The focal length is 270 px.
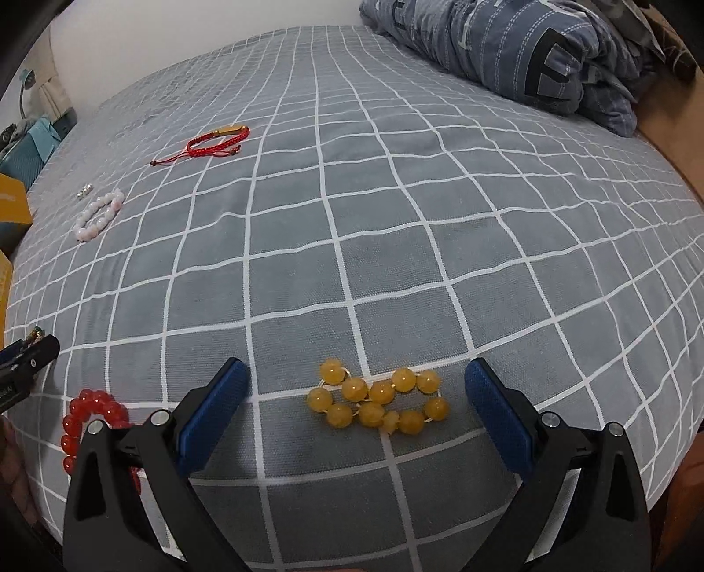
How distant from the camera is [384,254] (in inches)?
5.29

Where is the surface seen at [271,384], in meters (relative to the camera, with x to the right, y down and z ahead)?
(-0.036, 0.040, 0.101)

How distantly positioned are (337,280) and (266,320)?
3.8 cm

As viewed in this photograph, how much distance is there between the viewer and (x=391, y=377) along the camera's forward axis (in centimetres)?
10.3

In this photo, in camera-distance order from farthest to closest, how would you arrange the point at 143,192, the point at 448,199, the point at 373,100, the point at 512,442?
1. the point at 373,100
2. the point at 143,192
3. the point at 448,199
4. the point at 512,442

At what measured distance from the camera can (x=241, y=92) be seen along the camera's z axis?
1.205 ft

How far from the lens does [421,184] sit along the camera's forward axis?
16.3 cm

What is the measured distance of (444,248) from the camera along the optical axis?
0.135 m

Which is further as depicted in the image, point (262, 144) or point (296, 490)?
point (262, 144)

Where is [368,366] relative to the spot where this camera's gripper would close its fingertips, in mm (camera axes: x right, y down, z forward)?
(3, -5, -23)

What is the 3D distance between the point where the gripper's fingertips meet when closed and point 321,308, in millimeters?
34

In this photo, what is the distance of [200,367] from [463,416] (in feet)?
0.375

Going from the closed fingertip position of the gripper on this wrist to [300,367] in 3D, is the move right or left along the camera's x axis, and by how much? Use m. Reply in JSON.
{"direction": "left", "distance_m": 0.025}

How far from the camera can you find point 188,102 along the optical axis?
390mm

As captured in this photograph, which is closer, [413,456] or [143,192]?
[413,456]

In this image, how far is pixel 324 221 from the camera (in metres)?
0.148

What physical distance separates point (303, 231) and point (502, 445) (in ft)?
0.445

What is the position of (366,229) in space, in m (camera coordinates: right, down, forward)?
(0.004, -0.031, 0.143)

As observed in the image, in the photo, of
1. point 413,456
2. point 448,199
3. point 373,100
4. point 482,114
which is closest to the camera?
point 413,456

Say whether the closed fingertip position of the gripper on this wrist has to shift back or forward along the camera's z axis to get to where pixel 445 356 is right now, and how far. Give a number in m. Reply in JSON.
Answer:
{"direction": "back", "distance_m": 0.023}

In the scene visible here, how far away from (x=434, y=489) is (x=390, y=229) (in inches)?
4.92

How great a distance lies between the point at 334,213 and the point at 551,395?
146 mm

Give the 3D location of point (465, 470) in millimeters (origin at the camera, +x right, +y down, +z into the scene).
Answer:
(40, 69, 79)

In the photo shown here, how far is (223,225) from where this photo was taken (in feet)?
0.487

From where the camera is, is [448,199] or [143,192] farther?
[143,192]

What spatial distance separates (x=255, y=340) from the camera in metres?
0.111

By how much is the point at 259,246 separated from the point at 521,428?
14.3 cm
